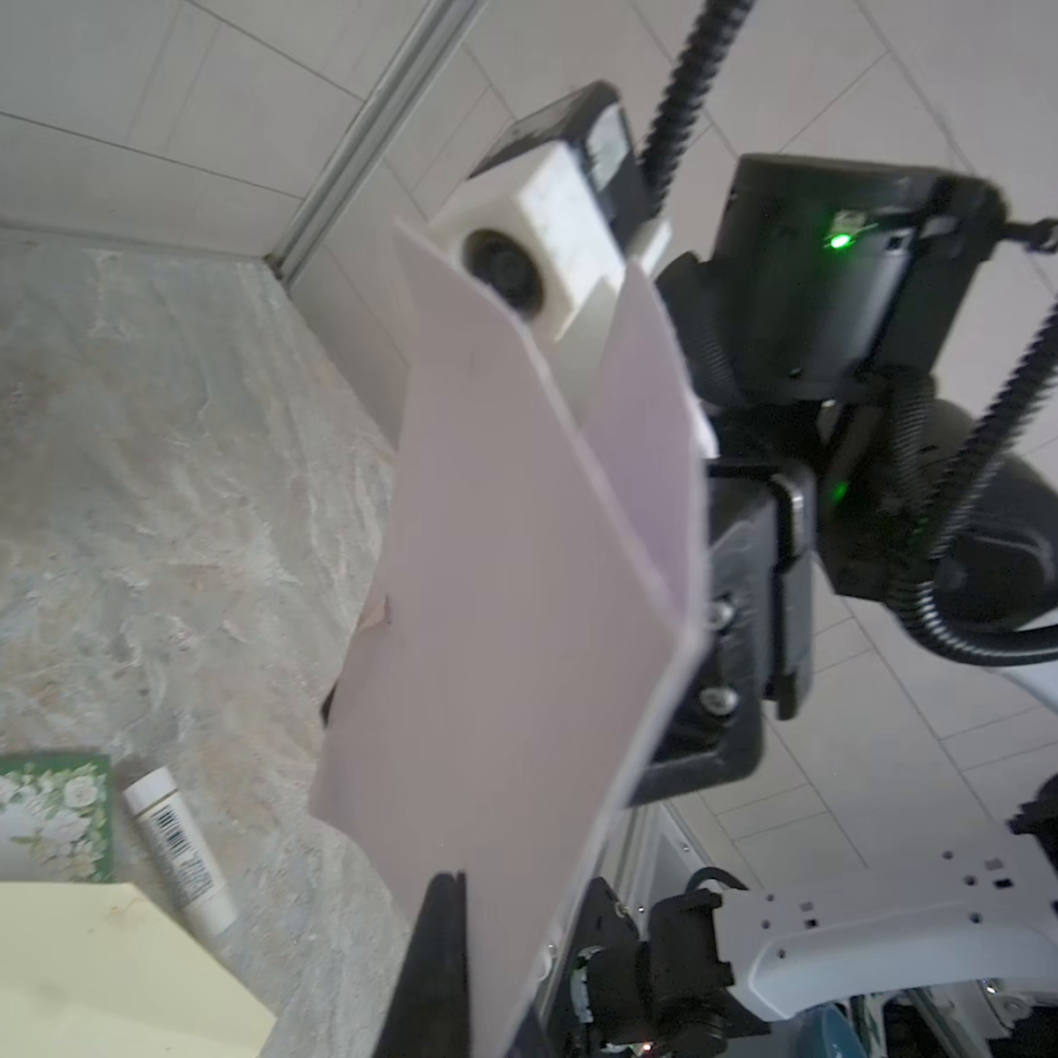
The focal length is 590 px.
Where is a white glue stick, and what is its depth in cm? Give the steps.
Pixel: (155, 802)
Edges: (143, 778), (221, 931)
Apparent size = √((221 − 143)² + (931 − 778)²) = 172 px
Actual size ≈ 8.9 cm
Depth = focal length × actual size ÷ apparent size = 590 × 8.9 ÷ 172 = 30.5 cm
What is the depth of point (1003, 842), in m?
0.334
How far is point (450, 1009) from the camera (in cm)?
6.5
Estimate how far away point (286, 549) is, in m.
0.521
